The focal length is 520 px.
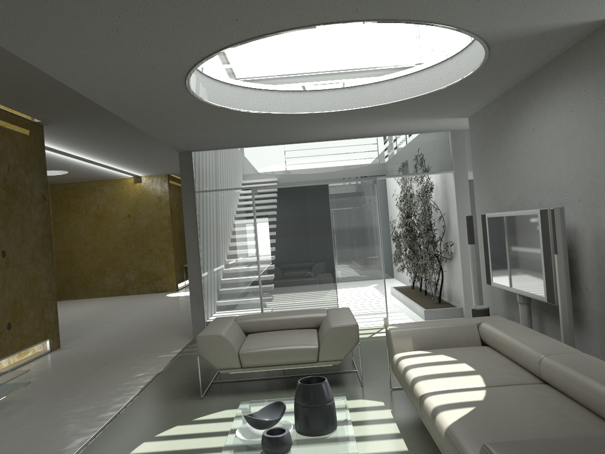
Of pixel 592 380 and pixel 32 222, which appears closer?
pixel 592 380

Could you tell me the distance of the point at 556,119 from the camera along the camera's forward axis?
4374 millimetres

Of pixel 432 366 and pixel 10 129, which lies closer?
pixel 432 366

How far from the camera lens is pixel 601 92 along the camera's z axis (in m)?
3.70

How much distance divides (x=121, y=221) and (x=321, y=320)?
35.0 ft

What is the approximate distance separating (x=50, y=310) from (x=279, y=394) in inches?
176

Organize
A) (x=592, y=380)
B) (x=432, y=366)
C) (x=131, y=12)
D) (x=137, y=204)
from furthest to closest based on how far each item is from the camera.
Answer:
(x=137, y=204) > (x=432, y=366) > (x=131, y=12) > (x=592, y=380)

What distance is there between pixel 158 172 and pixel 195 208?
7.14 metres

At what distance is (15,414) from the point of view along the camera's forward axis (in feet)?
15.5

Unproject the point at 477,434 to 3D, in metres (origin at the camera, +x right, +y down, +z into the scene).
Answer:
(0.83, 0.98, 2.48)

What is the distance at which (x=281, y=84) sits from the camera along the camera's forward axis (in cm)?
545

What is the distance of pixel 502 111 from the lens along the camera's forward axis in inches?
217

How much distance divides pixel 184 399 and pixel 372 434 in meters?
1.94

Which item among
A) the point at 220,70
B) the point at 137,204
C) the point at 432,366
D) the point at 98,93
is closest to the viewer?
the point at 432,366

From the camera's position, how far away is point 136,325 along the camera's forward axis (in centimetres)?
927

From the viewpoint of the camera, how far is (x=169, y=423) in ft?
13.7

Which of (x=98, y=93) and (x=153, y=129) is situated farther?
(x=153, y=129)

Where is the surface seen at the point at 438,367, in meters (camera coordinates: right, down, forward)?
(0.94, 0.97, 3.62)

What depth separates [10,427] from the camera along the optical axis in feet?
14.4

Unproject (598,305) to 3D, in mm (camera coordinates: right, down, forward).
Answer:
(2239, 593, 3967)

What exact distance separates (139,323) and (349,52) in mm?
6790

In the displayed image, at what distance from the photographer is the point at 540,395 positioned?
2.93 metres

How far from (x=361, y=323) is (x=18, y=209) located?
4.89 metres
